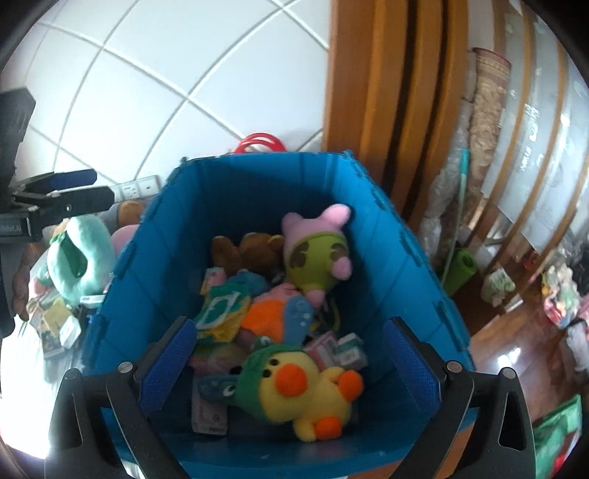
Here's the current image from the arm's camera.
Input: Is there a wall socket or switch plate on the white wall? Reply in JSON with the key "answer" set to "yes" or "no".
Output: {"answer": "yes"}
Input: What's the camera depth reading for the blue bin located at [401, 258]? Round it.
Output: 0.28 m.
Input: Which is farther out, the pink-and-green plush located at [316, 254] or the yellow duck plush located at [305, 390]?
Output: The pink-and-green plush.
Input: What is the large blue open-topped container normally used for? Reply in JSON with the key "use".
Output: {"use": "storing or holding items"}
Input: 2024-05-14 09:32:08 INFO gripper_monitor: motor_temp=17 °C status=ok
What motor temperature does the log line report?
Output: 17 °C
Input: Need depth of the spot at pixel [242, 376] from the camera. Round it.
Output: 0.27 m.
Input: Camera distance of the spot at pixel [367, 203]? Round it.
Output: 0.38 m.
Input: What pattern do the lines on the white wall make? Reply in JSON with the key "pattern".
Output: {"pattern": "diamond grid"}
